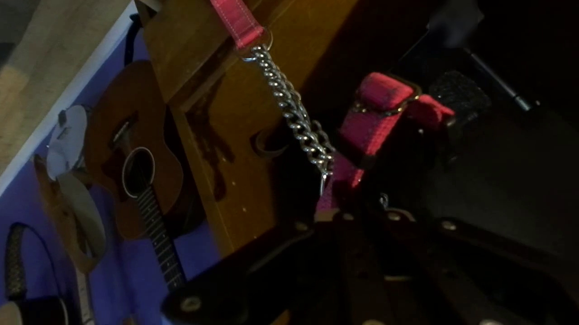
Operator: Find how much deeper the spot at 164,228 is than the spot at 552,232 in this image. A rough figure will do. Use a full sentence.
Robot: The distance from the camera to the spot at 164,228 exceeds that to the spot at 552,232 by 25 cm.
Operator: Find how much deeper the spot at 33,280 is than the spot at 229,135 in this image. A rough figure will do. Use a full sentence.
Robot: The distance from the camera to the spot at 33,280 exceeds that to the spot at 229,135 by 86 cm.
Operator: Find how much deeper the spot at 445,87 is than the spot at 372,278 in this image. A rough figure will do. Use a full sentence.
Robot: The distance from the camera to the spot at 445,87 exceeds that to the spot at 372,278 by 44 cm.
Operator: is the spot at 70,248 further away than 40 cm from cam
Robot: yes
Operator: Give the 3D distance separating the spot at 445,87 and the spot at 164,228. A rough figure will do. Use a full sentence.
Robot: The direct distance between the spot at 445,87 and the spot at 164,228 works out to 61 cm.
